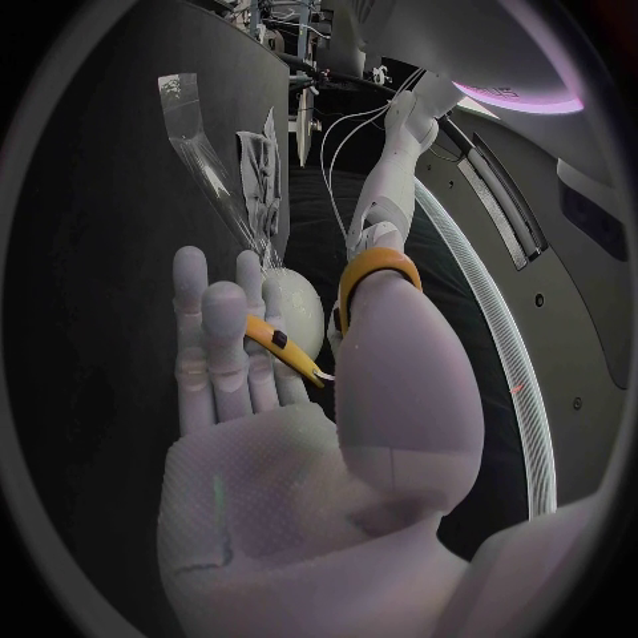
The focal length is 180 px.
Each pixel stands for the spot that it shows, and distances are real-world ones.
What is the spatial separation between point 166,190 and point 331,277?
3.499 ft

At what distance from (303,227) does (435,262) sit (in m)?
1.220

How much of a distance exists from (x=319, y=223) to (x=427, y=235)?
1.184 metres

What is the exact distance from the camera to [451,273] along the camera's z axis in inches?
54.21

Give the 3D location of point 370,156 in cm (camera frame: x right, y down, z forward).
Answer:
(82.3, -189.7, 214.6)

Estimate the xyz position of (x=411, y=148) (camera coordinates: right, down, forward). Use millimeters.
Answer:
(204, -285, 278)

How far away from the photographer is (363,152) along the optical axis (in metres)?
2.100

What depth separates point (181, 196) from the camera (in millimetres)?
139

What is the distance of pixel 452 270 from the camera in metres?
1.402

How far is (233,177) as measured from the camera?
0.237 meters

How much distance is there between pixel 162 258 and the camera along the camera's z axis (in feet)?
0.417

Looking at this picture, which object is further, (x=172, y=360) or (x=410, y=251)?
(x=410, y=251)

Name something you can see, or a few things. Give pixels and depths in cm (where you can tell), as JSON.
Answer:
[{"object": "balloon", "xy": [302, 306], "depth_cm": 26.1}, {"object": "yellow handles", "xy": [375, 263]}]

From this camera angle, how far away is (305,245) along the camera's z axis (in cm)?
128.8

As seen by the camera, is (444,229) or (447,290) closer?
(447,290)

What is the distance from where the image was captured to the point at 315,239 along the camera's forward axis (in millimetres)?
1332

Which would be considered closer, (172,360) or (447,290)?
(172,360)
